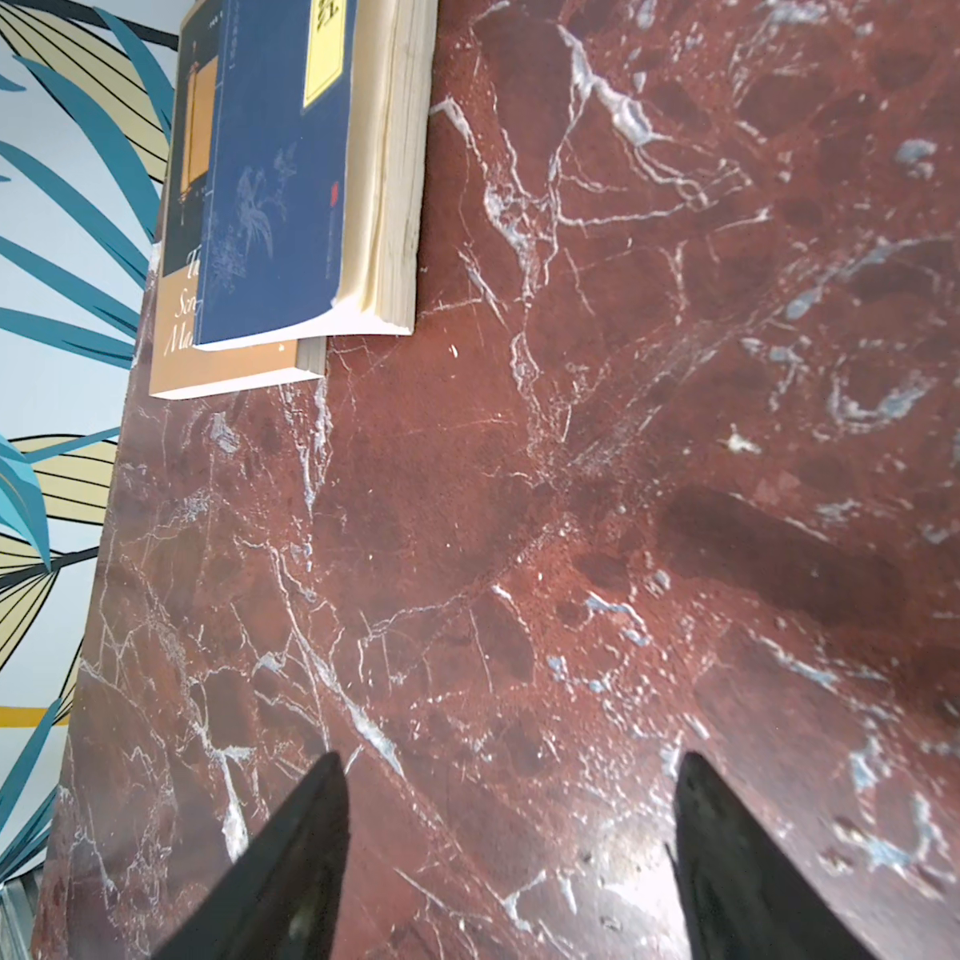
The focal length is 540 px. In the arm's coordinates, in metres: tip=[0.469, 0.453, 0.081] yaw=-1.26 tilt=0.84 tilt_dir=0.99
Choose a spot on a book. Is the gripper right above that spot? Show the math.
Book: pixel (303, 78)
Going straight down, the gripper lands at: (639, 707)
Error right in the picture ≈ -0.113 m
Error up in the picture ≈ 0.207 m
Picture right, in the arm's axes = (cos(yaw), sin(yaw)) = (cos(-1.26), sin(-1.26)) = (0.306, -0.952)
Picture up, in the arm's axes = (-sin(yaw), cos(yaw)) = (0.952, 0.306)
Move = error right × picture right + error up × picture up = -0.113 × (0.306, -0.952) + 0.207 × (0.952, 0.306) = (0.162, 0.171) m
Target = tip + move = (0.469, 0.453) + (0.162, 0.171) = (0.631, 0.624) m
Length of the move = √(0.162² + 0.171²) = 0.236 m
Lined up (within 0.02 m)? 0.236 ≥ 0.02, so no
